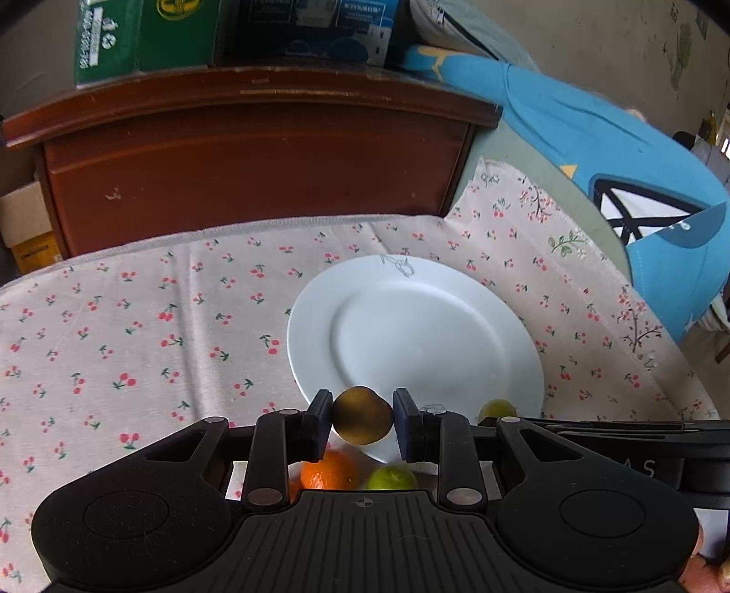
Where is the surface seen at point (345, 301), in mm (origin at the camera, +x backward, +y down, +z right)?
(-273, -11, -15)

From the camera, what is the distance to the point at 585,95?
233mm

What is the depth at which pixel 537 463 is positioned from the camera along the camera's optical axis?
2.68 inches

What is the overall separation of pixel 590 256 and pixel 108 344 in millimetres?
418

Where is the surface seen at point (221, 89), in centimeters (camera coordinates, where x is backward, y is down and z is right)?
(-19.3, -16.6, -10.5)

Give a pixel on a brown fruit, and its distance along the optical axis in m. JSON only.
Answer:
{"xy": [361, 414], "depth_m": 0.138}

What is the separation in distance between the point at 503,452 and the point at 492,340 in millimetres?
206

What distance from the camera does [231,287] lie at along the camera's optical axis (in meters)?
0.266

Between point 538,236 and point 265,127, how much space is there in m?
0.286

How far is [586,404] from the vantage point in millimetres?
247

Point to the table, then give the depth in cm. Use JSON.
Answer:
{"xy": [137, 329], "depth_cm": 21.8}

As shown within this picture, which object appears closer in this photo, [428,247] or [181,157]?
[181,157]

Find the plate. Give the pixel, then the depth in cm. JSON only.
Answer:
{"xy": [315, 329], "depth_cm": 24.2}

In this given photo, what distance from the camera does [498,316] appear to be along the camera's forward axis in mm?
291

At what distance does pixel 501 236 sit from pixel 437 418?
0.314 m

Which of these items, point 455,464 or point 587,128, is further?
point 587,128

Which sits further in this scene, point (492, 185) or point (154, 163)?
point (492, 185)

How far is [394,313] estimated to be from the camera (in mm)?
279

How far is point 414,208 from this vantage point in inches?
15.57

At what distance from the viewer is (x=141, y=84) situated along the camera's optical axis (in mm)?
158
